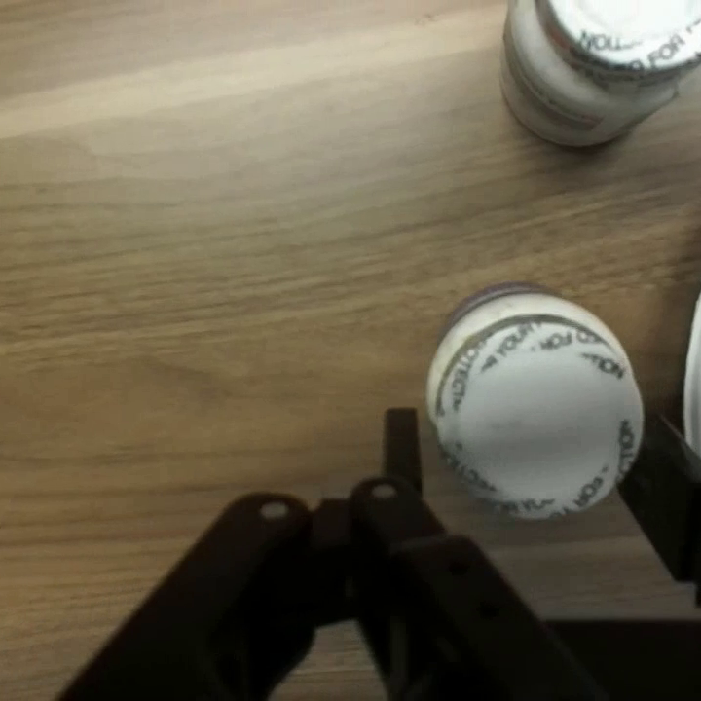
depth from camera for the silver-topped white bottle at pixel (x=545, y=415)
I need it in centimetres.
14.2
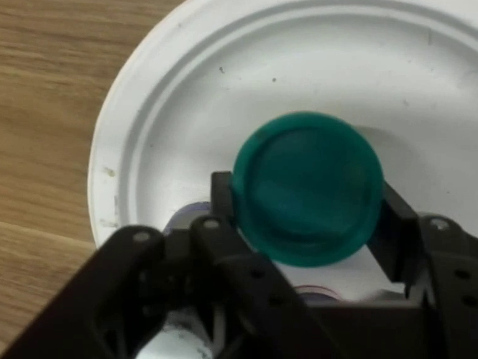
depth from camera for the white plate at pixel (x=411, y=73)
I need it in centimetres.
17.9
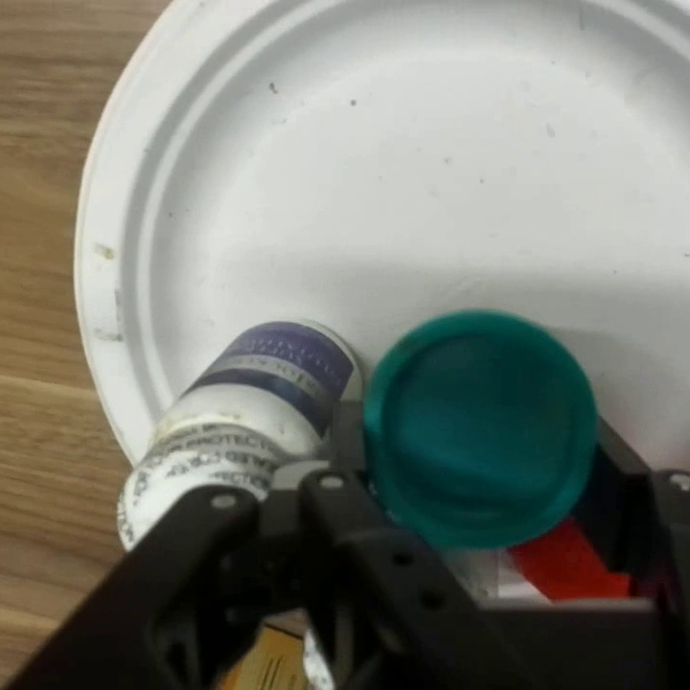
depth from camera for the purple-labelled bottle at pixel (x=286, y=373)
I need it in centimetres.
16.7
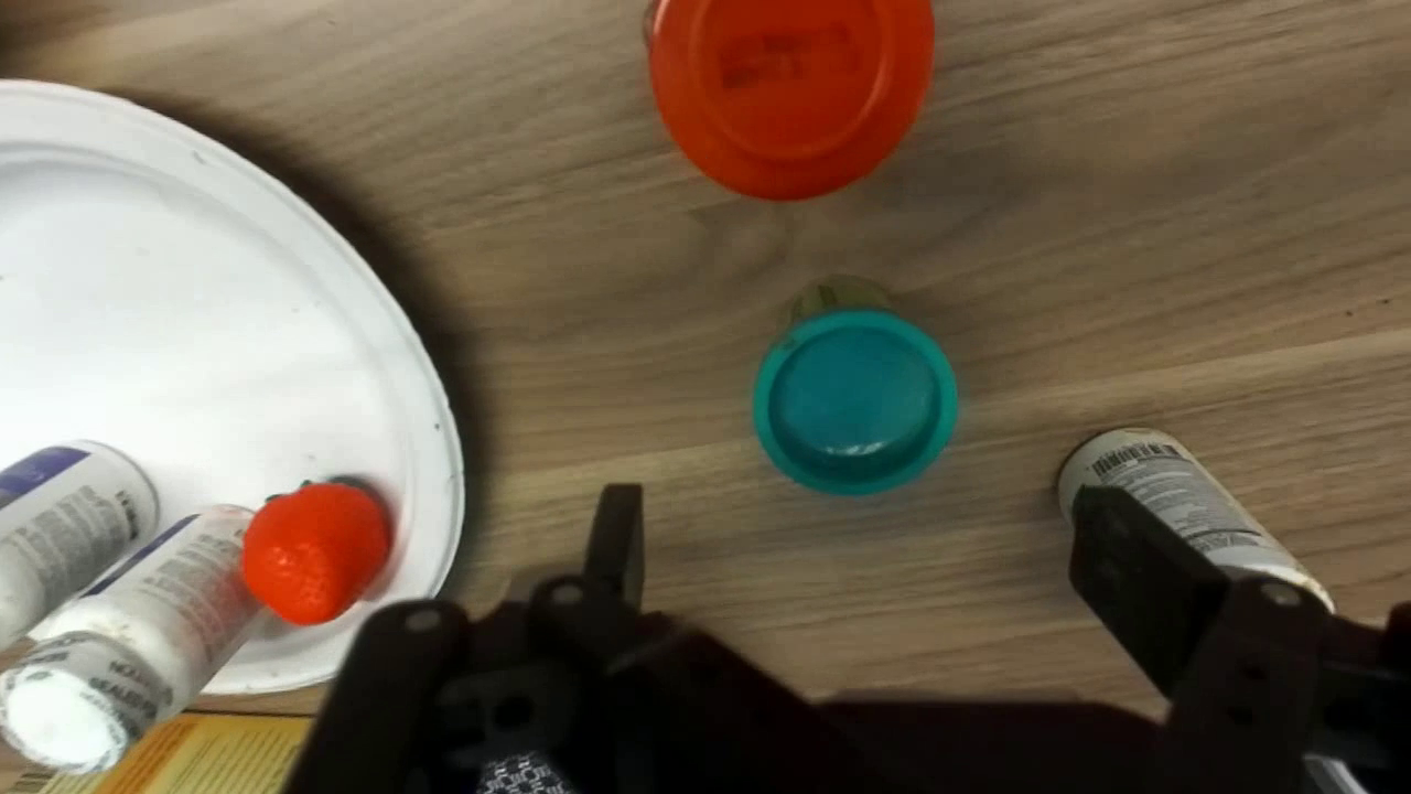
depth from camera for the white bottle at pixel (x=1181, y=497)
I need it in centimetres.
21.7
